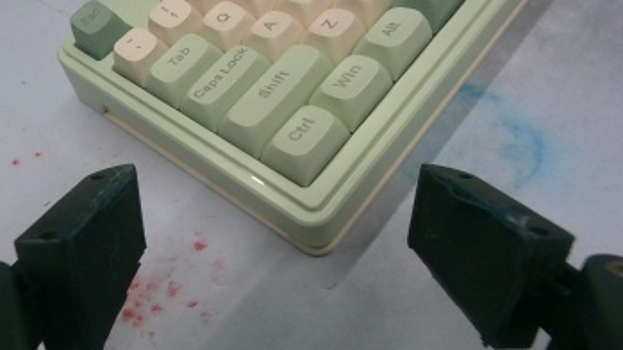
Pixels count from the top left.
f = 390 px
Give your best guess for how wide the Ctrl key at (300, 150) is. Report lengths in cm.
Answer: 2.2 cm.
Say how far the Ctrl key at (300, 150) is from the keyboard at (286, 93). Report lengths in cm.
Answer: 2.2 cm.
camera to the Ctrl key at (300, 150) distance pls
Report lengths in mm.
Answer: 110 mm.
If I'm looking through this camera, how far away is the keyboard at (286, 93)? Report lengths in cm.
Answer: 12.0 cm.
